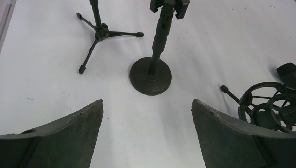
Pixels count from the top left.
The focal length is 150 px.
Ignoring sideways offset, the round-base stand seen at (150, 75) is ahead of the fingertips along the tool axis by 0.182 m.
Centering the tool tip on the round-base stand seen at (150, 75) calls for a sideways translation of 0.007 m to the right.
